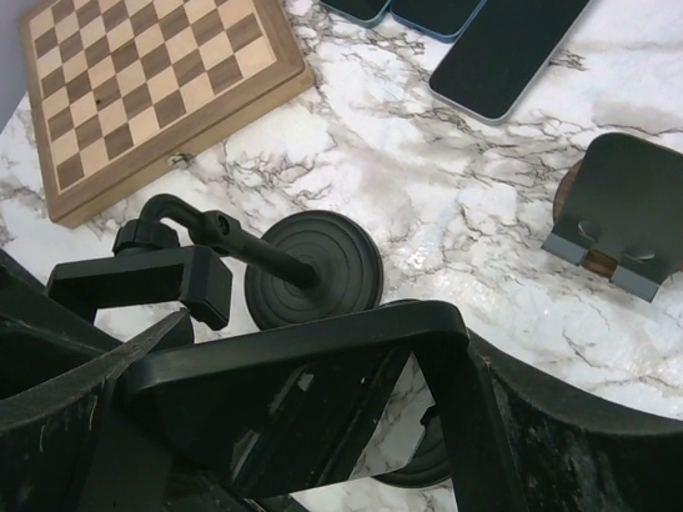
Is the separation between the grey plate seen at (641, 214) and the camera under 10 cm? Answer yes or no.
No
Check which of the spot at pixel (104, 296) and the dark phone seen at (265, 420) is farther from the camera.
The spot at pixel (104, 296)
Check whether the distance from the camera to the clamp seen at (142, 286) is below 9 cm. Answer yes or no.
No
